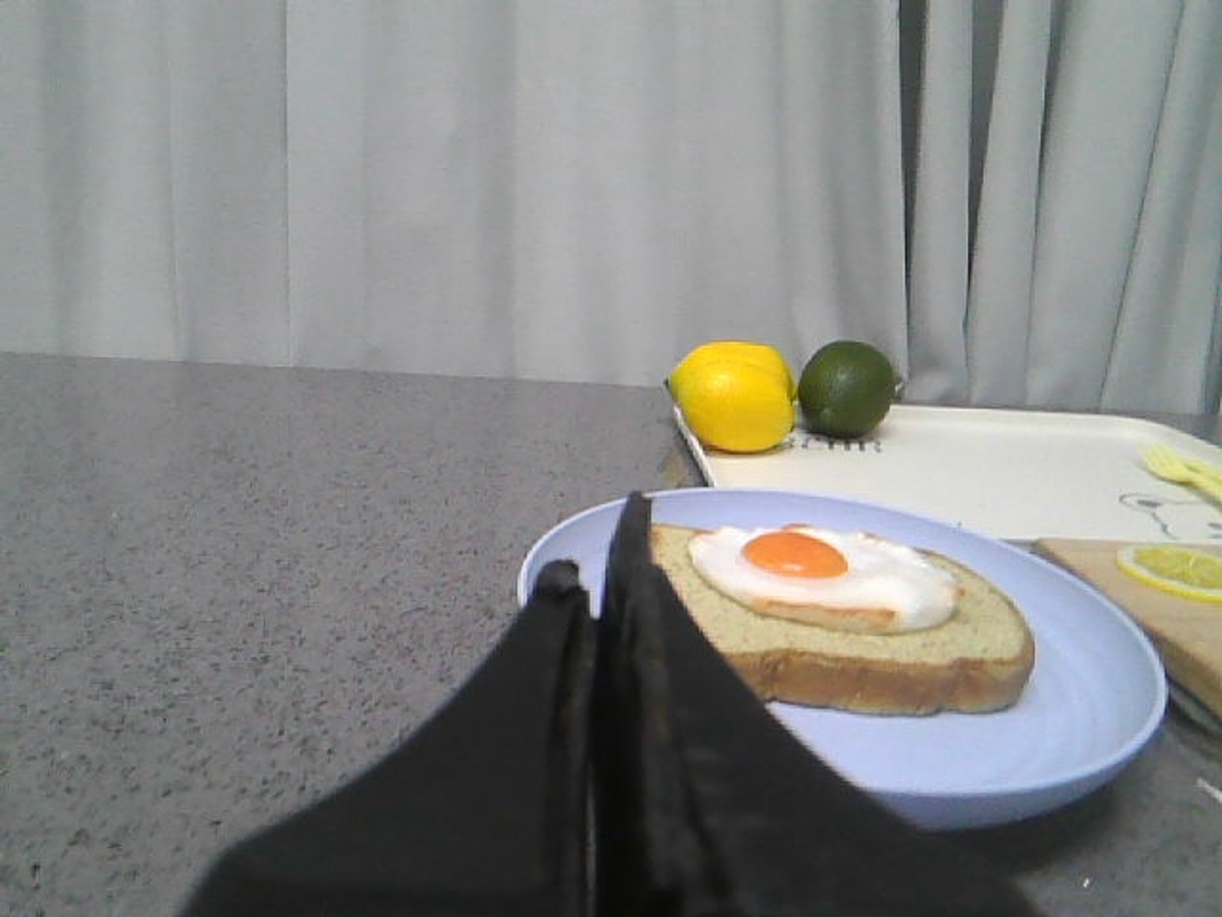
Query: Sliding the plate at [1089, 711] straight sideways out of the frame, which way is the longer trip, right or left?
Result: left
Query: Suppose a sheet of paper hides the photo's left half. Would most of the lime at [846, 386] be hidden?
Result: no
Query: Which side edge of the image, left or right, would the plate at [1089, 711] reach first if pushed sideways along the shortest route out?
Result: right
